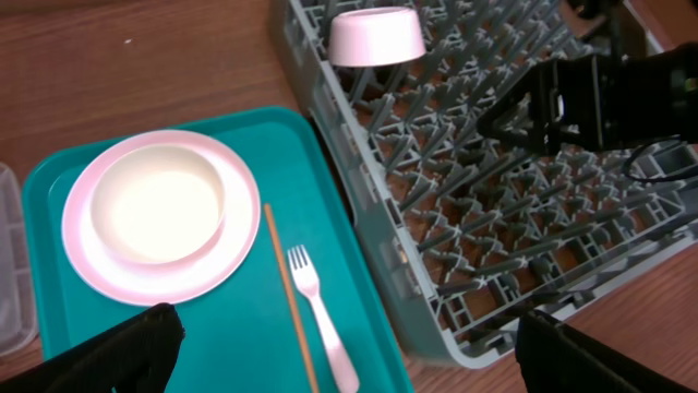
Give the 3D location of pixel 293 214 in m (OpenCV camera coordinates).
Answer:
(-0.064, 0.019, 0.406)

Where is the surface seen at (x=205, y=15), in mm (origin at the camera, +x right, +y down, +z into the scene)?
(-194, -244, 472)

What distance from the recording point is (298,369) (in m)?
0.353

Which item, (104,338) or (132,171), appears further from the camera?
(132,171)

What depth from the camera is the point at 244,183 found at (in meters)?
0.388

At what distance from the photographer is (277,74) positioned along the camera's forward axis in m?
0.468

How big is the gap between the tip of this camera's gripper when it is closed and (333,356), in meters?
0.292

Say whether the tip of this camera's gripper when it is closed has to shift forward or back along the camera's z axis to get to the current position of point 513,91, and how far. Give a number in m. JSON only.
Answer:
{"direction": "forward", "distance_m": 0.185}

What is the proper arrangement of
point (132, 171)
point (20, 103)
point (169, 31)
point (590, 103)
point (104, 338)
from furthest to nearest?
point (169, 31) → point (20, 103) → point (132, 171) → point (590, 103) → point (104, 338)

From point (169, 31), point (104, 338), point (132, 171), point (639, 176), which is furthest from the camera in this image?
point (639, 176)

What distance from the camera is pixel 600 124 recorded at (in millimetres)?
241

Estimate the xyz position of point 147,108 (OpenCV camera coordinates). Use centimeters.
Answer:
(-23.7, -10.4, 41.3)

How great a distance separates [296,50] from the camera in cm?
41.4

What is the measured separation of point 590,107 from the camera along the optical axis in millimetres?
243

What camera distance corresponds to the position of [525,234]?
0.432 m

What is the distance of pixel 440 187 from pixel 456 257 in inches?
3.37

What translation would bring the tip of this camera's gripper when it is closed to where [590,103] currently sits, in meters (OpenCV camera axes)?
(0.167, -0.099, 0.147)

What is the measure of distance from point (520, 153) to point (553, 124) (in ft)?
0.633

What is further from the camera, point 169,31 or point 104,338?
point 169,31

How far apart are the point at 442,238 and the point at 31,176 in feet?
1.355

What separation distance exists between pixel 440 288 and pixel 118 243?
13.20 inches

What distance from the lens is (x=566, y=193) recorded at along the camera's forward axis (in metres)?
0.473

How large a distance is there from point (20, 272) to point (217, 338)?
192mm

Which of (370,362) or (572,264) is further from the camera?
(572,264)

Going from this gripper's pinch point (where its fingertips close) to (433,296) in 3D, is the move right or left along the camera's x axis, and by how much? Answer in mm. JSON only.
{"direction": "right", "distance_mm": 73}

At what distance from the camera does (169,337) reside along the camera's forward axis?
91 mm

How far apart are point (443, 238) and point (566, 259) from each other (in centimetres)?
22.0
